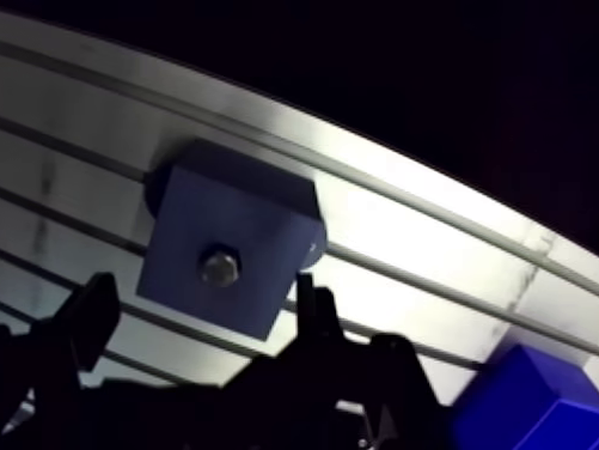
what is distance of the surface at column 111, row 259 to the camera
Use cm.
30 cm

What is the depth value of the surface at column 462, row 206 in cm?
29 cm

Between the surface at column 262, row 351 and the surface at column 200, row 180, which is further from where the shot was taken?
the surface at column 262, row 351

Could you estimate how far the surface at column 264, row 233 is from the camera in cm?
22 cm

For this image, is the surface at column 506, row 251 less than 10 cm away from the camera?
no

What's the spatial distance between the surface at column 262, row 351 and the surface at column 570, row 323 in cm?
25 cm

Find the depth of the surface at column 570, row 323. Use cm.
33 cm

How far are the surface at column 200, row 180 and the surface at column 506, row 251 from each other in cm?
22 cm

